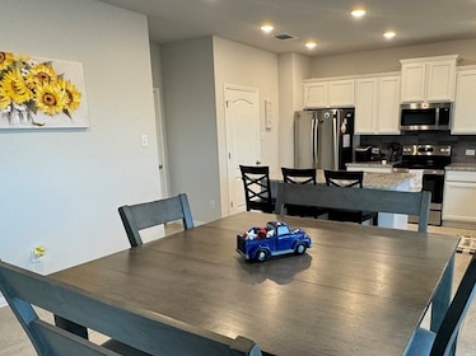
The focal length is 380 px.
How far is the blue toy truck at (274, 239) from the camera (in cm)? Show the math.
Edge pixels: (236, 250), (311, 237)
Real size ≈ 30.4 cm
Size in pixels = √((311 - 236)² + (250 - 237)²) = 76 px
Depth = focal length × real size / size in pixels = 380 × 30.4 / 76 = 152.0 cm
